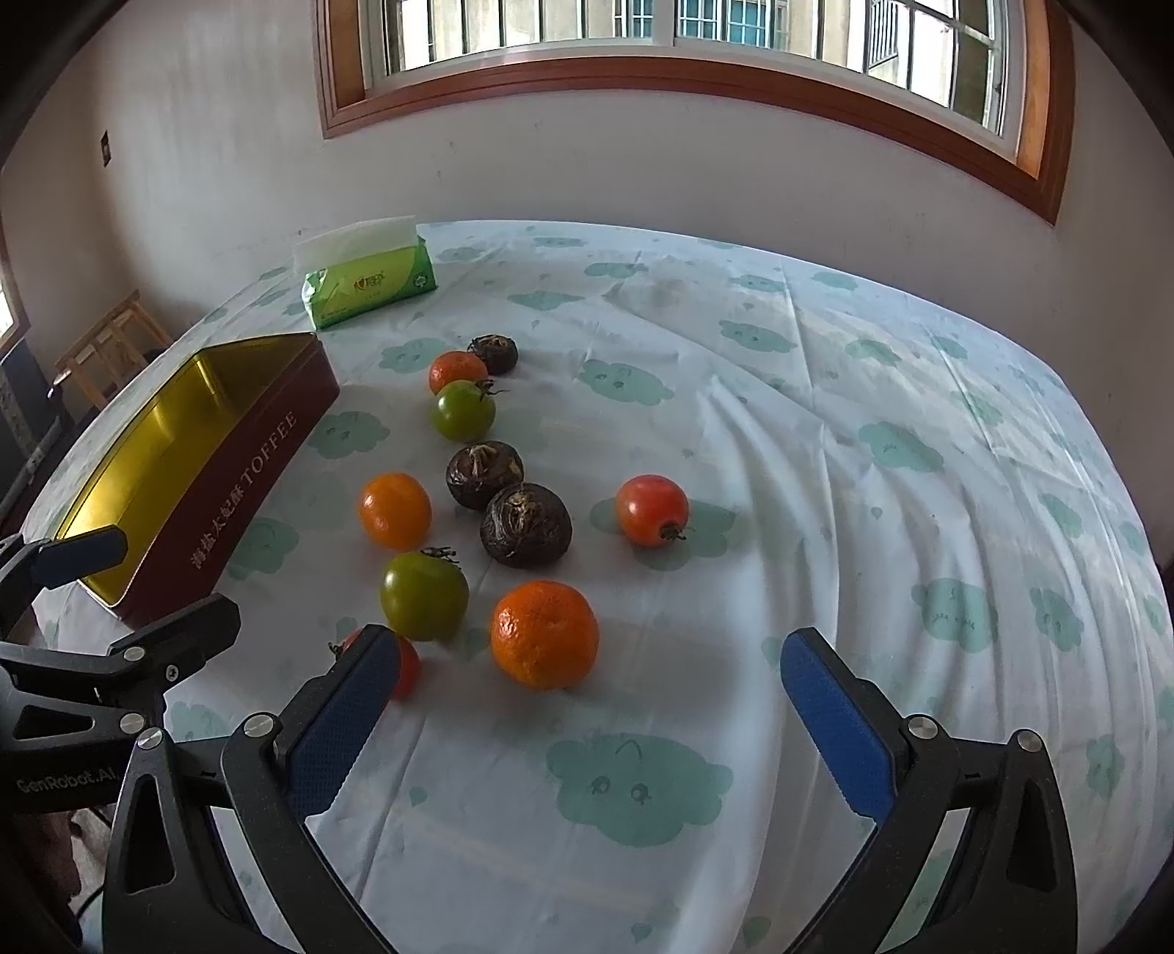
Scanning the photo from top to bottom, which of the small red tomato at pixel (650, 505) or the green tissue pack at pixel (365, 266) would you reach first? The green tissue pack.
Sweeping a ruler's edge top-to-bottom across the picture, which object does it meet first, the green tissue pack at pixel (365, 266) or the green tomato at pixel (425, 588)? The green tissue pack.
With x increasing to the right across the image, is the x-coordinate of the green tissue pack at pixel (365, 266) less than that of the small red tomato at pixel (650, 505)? Yes.
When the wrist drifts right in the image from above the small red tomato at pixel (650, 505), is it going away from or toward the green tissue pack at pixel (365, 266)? Away from.
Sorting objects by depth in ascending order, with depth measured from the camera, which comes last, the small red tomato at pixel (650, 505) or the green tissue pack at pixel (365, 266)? The green tissue pack.
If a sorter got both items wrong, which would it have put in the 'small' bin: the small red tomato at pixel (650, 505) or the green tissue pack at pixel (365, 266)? The green tissue pack.
